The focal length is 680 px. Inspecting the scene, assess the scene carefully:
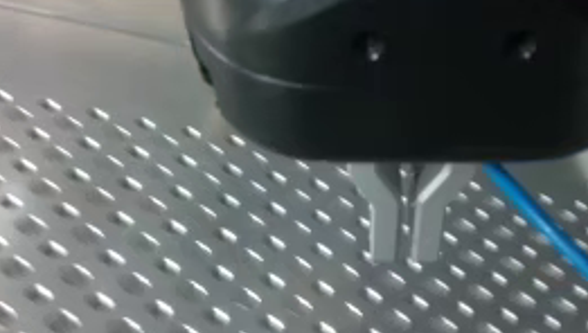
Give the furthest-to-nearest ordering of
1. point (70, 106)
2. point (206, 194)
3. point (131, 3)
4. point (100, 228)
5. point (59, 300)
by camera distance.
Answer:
point (131, 3)
point (70, 106)
point (206, 194)
point (100, 228)
point (59, 300)

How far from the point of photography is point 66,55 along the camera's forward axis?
1.127 ft

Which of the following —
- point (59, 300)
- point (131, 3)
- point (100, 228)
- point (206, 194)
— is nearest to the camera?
point (59, 300)

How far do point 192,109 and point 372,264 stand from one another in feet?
0.39

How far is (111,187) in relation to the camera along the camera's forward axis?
286 mm

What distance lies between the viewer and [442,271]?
0.29 metres

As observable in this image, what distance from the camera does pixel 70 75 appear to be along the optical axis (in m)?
0.33

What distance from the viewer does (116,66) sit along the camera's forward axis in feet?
1.13

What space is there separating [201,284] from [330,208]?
72 millimetres

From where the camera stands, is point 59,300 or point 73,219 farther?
point 73,219

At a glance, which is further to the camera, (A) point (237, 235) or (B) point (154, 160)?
(B) point (154, 160)

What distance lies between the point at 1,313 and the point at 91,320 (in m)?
0.03

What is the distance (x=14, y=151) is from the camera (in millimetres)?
289

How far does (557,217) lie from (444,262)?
0.08 metres

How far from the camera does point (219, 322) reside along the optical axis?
25.0 cm

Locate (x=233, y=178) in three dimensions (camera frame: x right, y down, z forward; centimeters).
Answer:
(-2.7, 0.6, 30.4)

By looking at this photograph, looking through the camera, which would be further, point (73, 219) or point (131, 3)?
point (131, 3)

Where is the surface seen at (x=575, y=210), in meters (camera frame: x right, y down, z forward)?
(0.145, 0.022, 0.341)

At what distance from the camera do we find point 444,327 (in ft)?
0.89

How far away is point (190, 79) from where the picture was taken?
35.0 cm

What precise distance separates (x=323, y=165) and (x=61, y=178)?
0.373ft

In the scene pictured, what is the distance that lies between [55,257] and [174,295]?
0.149ft

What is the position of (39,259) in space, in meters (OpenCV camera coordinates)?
(-0.091, 0.034, 0.253)
